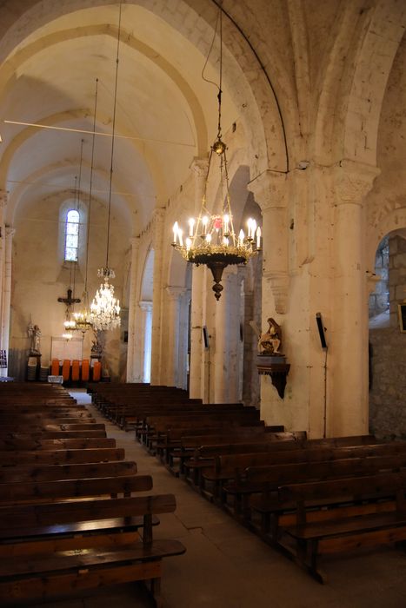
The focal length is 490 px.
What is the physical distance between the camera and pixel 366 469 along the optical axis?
15.7 feet

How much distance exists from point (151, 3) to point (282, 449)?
8229 millimetres

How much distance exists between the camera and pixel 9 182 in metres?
20.7

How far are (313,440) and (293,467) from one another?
170 centimetres

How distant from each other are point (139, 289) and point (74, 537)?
61.0 feet

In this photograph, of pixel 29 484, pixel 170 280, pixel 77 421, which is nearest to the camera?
pixel 29 484

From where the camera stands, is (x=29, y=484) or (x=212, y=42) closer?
(x=29, y=484)

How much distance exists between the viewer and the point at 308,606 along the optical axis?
10.6ft

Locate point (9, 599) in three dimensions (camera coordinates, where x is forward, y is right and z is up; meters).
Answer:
(2.87, -1.14, -1.74)

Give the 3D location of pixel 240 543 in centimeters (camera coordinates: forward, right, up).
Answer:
(430, 33, -212)

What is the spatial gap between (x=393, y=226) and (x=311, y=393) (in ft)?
11.2

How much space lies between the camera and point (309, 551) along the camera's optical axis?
3734 millimetres

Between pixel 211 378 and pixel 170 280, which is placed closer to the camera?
pixel 211 378

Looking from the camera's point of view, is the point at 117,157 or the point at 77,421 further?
the point at 117,157

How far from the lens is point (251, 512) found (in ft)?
16.6

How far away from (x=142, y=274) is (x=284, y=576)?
1880cm

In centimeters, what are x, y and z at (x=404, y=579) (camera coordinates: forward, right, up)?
(363, 150, -206)

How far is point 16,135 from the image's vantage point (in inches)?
666

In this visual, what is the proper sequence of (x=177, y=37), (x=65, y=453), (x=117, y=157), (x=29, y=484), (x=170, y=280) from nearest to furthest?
(x=29, y=484)
(x=65, y=453)
(x=177, y=37)
(x=170, y=280)
(x=117, y=157)

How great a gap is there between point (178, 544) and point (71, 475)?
1295 mm

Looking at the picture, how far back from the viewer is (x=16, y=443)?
211 inches

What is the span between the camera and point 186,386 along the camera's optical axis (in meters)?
19.5

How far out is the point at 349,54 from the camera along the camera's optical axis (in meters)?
7.72
